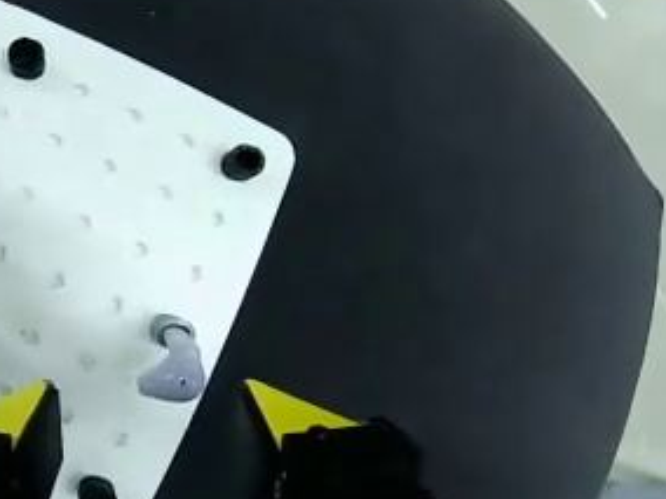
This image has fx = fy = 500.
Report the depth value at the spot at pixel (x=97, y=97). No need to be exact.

144 mm

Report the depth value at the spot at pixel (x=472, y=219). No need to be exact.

234 mm

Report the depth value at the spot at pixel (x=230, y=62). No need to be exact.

175 mm

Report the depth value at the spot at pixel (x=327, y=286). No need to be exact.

189 mm

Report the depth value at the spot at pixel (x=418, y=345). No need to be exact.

211 mm

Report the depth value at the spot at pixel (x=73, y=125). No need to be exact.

140 mm

